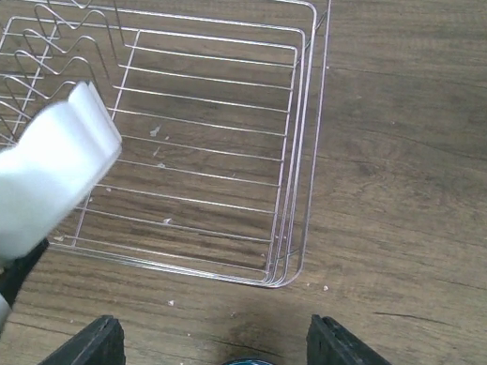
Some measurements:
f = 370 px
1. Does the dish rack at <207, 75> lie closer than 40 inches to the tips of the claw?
Yes
